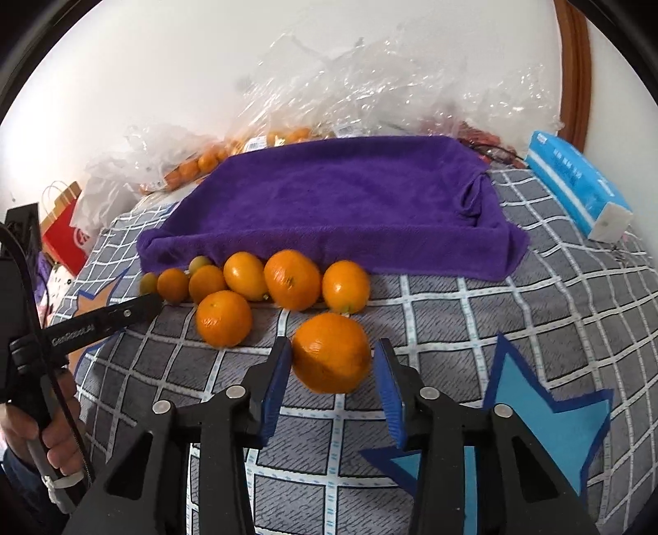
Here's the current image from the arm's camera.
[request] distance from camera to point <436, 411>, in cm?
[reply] 7 centimetres.
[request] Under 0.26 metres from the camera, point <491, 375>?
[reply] Yes
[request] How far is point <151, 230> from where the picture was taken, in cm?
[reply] It's 22 centimetres away.
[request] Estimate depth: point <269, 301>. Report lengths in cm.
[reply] Somewhere near 18 centimetres.
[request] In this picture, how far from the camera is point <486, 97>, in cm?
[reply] Approximately 30 centimetres.
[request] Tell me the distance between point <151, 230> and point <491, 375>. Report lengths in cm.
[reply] approx 32 centimetres
